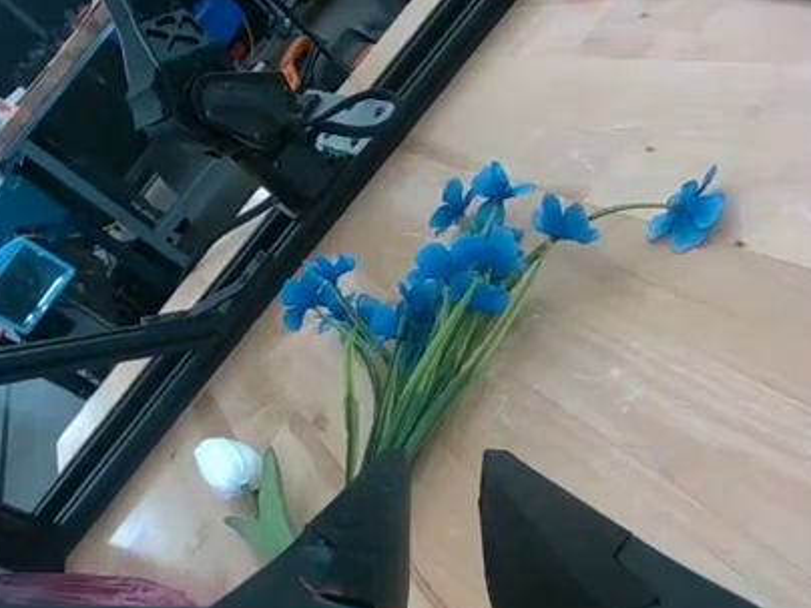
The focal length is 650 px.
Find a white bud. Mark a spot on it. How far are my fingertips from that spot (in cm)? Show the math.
Where the fingertips would meet: at (450, 471), depth ≈ 10.9 cm
White bud: at (227, 468), depth ≈ 37.2 cm
Forward = object depth - fingertip depth = 37.2 - 10.9 = 26.3 cm
Right of the fingertips ≈ -10.2 cm
Down from the fingertips ≈ 4.3 cm
Distance = sqrt(forward^2 + right^2 + down^2) = sqrt(26.3^2 + (-10.2)^2 + 4.3^2) = 28.5 cm
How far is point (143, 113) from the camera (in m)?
0.422
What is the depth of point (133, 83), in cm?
41.9
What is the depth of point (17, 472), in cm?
283.8
